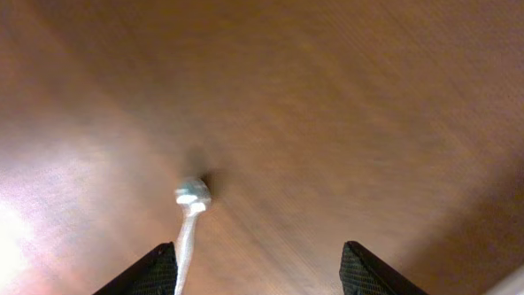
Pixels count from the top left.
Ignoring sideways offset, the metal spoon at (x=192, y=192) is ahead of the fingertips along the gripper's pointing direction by 5 in.
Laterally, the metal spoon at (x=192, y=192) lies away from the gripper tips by 2 in to the left.
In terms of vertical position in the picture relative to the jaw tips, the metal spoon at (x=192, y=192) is further up.
